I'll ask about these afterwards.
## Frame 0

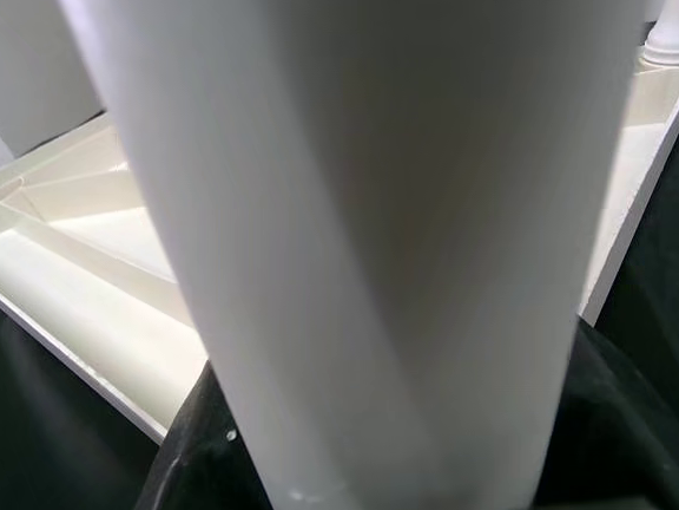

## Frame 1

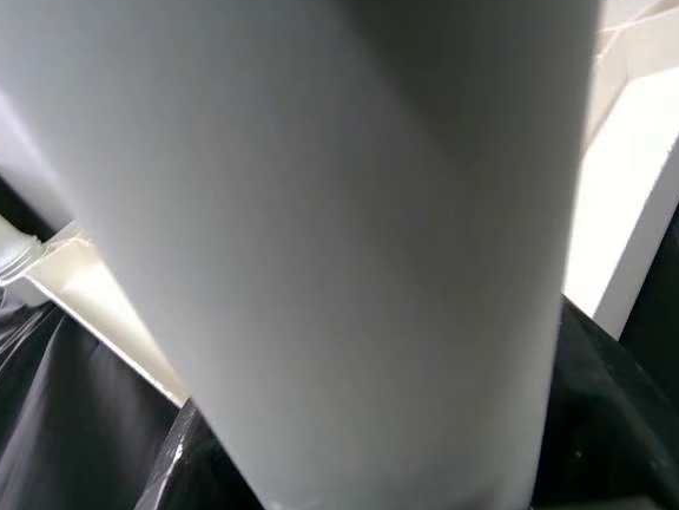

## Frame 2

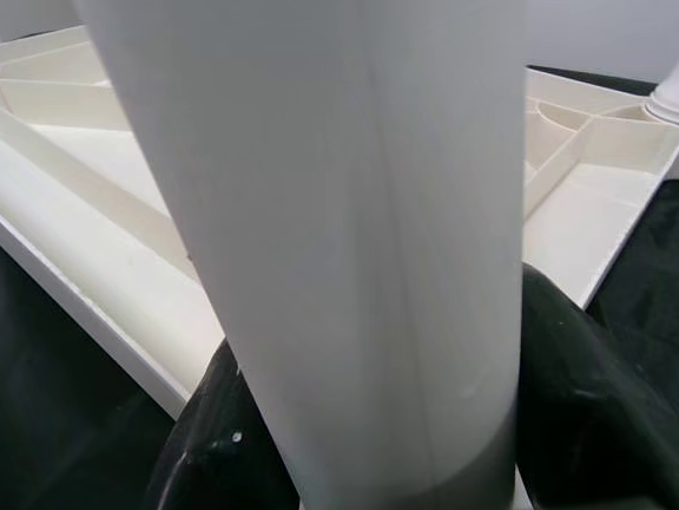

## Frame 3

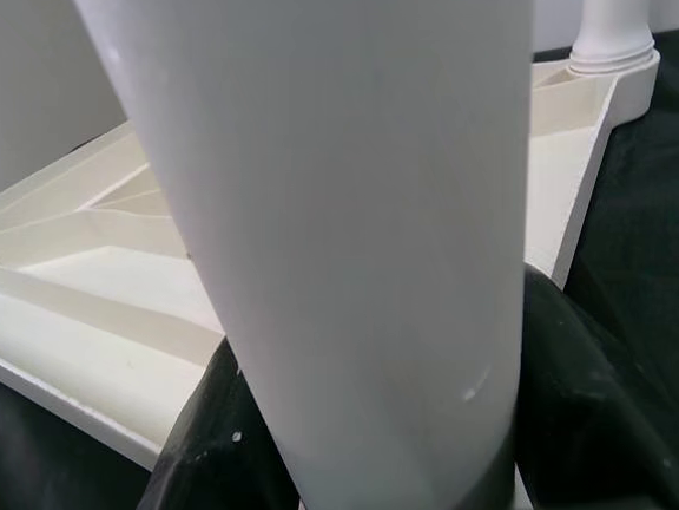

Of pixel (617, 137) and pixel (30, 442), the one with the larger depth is pixel (617, 137).
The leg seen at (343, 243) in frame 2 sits 54 millimetres from the camera.
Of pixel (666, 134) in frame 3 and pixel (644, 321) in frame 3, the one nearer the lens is pixel (644, 321) in frame 3.
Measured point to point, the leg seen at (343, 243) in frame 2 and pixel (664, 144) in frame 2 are 381 millimetres apart.
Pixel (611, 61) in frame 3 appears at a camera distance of 346 millimetres.
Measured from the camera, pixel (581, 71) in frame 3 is 357 millimetres away.
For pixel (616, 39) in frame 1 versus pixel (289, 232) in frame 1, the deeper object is pixel (616, 39) in frame 1.
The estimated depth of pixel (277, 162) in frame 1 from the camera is 46 millimetres.
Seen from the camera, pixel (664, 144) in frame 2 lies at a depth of 342 millimetres.
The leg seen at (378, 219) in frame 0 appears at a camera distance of 51 millimetres.
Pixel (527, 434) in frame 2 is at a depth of 61 millimetres.
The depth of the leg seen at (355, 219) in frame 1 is 49 millimetres.
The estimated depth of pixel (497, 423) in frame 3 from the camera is 60 millimetres.
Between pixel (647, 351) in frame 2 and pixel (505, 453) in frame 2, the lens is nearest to pixel (505, 453) in frame 2.
